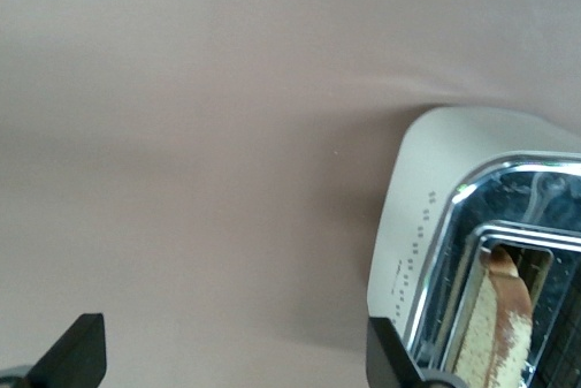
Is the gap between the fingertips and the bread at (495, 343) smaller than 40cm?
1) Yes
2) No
1
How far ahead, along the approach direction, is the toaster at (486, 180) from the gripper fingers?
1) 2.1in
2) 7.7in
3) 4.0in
3
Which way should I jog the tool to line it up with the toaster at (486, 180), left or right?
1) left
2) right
2
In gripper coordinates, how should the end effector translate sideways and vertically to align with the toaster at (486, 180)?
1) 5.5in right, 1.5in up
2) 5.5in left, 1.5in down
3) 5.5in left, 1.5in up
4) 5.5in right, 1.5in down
1
